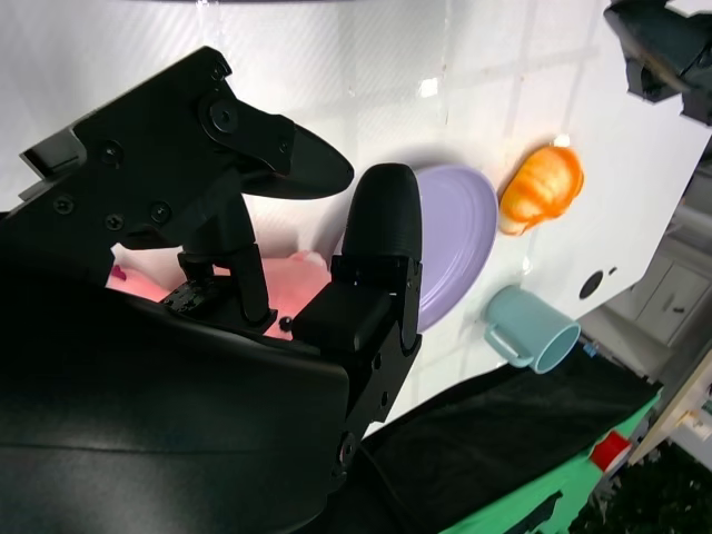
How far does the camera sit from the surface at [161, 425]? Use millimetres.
Close to 58 millimetres.
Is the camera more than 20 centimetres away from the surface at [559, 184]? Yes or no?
yes
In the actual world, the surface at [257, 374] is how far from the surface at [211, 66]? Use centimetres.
Around 5.7 centimetres, point to point.
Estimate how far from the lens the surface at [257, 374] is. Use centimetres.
Approximately 7.0 centimetres.
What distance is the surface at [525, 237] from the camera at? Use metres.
I'd say 0.536 metres.
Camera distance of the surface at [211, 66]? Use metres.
Approximately 0.082 metres.
